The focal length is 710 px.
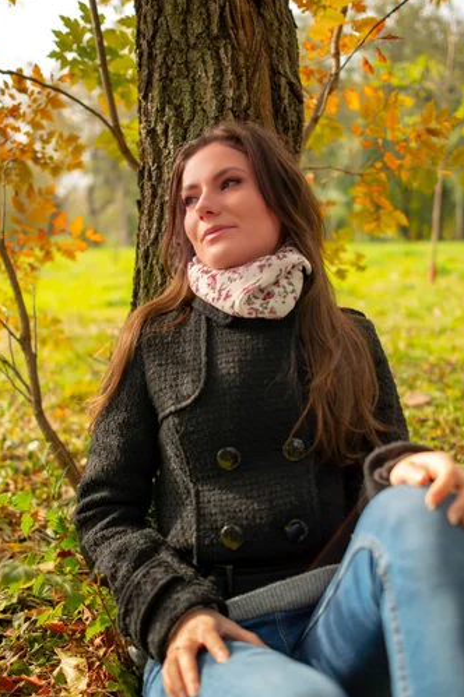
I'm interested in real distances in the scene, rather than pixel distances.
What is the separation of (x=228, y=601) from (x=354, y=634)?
30cm

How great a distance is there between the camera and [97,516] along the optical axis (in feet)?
5.68

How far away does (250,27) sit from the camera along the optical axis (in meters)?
2.24

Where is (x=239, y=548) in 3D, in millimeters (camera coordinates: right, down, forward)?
(18, 465, 1650)

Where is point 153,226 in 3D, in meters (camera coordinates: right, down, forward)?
(-0.26, -0.40, 2.37)

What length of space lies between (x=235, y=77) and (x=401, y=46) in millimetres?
18230

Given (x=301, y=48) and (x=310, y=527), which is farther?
(x=301, y=48)

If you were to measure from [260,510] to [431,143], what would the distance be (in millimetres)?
1639

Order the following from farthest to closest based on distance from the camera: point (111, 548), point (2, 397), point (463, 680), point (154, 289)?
point (2, 397) → point (154, 289) → point (111, 548) → point (463, 680)

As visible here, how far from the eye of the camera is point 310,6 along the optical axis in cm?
253

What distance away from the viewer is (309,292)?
1871 mm

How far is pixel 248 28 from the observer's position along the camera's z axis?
2232 mm

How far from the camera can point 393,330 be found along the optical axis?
21.5 ft

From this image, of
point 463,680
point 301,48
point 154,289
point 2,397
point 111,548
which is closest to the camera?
point 463,680

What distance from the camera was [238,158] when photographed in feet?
6.24

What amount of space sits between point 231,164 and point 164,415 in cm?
68

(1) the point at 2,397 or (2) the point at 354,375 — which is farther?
(1) the point at 2,397

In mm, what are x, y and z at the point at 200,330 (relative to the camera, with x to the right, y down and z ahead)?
(-81, -47, 1845)

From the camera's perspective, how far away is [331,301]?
1906 mm

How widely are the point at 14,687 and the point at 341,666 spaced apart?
93 centimetres

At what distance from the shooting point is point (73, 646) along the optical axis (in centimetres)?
200

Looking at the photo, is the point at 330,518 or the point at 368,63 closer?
the point at 330,518

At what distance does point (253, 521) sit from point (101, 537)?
36 centimetres
